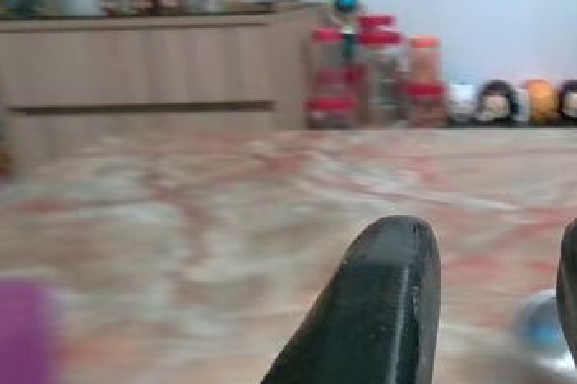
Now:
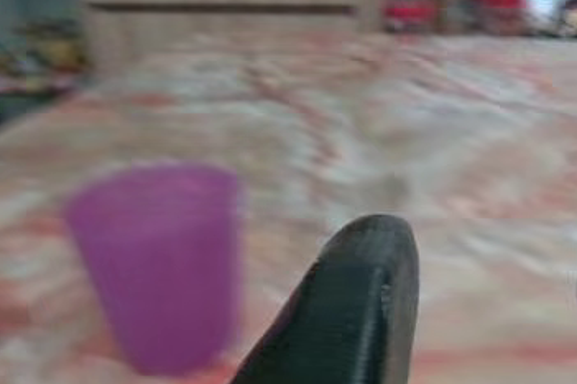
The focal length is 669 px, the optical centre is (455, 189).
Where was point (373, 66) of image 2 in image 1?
[272, 163]
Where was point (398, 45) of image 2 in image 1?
[303, 140]
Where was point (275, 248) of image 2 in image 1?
[122, 352]
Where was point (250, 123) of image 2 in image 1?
[134, 227]
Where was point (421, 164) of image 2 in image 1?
[288, 261]
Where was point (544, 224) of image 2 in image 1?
hidden
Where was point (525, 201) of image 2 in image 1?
hidden
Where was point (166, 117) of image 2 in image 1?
[54, 224]
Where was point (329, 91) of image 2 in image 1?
[222, 190]
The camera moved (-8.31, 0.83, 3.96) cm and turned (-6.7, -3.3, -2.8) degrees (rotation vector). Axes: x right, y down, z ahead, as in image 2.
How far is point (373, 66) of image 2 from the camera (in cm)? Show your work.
In image 1: (272, 163)
Lens distortion: small
Corrected for the turn = (272, 163) rotated by (6.7, 3.3, 2.8) degrees = (314, 77)
Disparity in x = 314 - 373 = -59 px
Pixels from centre = 314 - 455 = -141 px
Depth = (focal length · move right - pixels from centre · move ahead) / disparity = (669 · (-8.31) - (-141) · 3.96) / (-59) = (-5559.39 - (-558.36)) / (-59) = -5001.03 / (-59) = 84.8 cm
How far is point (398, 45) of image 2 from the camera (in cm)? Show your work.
In image 1: (303, 140)
Lens distortion: small
Corrected for the turn = (303, 140) rotated by (6.7, 3.3, 2.8) degrees = (345, 55)
Disparity in x = 345 - 398 = -53 px
Pixels from centre = 345 - 455 = -110 px
Depth = (focal length · move right - pixels from centre · move ahead) / disparity = (669 · (-8.31) - (-110) · 3.96) / (-53) = (-5559.39 - (-435.6)) / (-53) = -5123.79 / (-53) = 96.7 cm
